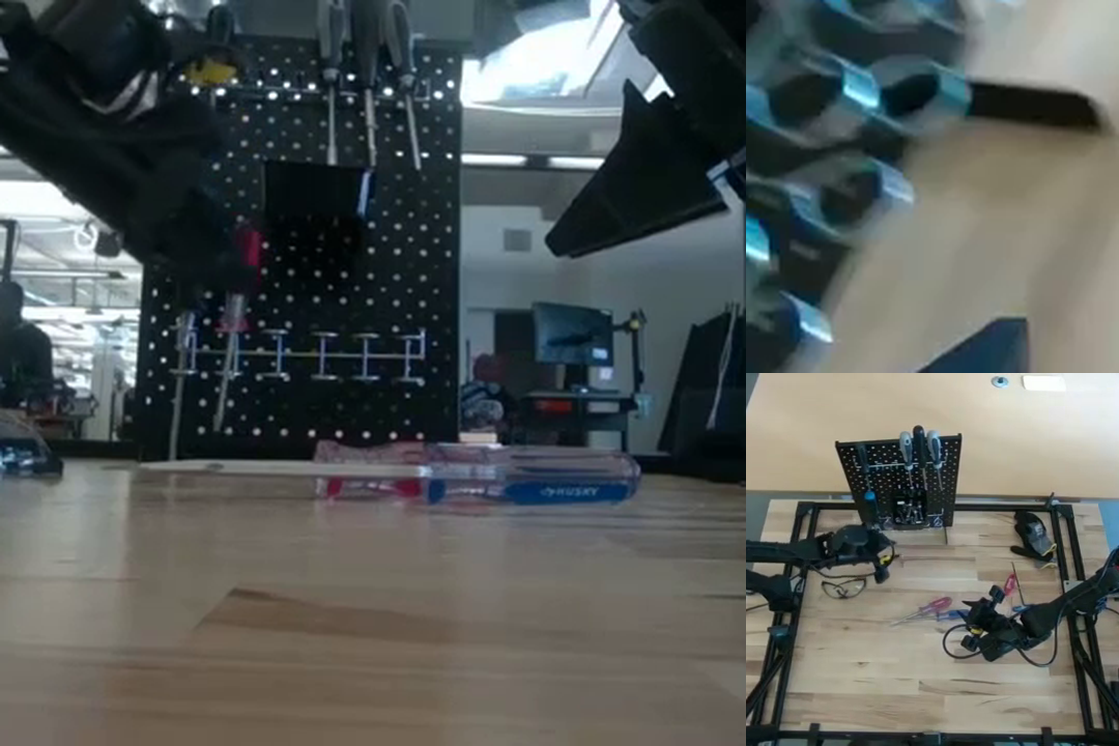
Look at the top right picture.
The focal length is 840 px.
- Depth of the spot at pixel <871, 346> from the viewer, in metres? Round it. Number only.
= 0.29
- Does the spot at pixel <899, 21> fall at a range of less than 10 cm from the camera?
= no
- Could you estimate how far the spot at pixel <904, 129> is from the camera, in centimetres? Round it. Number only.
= 25
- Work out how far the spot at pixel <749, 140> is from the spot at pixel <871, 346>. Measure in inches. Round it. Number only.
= 4
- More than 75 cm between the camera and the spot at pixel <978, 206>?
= no
